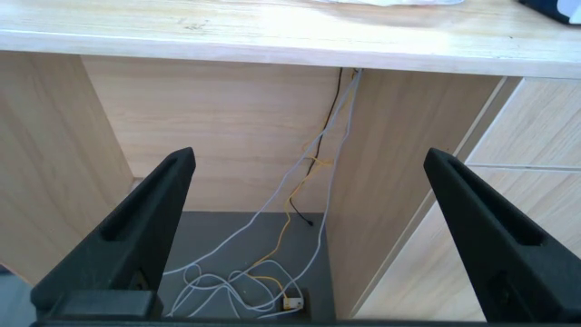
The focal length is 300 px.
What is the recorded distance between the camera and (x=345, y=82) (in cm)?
80.7

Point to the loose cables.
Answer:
(271, 263)

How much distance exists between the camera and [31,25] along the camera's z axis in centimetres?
28.4

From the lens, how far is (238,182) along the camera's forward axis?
43.66 inches

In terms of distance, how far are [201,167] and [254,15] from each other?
82.7 cm

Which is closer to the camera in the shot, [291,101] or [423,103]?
[423,103]

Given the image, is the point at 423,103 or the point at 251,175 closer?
the point at 423,103

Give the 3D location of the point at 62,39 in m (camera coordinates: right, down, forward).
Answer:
(-0.211, -0.120, 0.280)

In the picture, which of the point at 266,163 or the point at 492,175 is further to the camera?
the point at 266,163

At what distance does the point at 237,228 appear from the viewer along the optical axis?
1164 mm

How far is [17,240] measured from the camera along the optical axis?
0.599m

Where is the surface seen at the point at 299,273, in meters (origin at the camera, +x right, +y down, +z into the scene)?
(0.039, 0.384, 1.086)

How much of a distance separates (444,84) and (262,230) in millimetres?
885

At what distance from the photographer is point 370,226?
72.2cm

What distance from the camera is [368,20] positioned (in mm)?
293

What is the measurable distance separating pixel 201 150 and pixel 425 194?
28.40 inches

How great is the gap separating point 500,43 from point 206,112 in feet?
2.421

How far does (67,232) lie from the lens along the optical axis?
0.746m
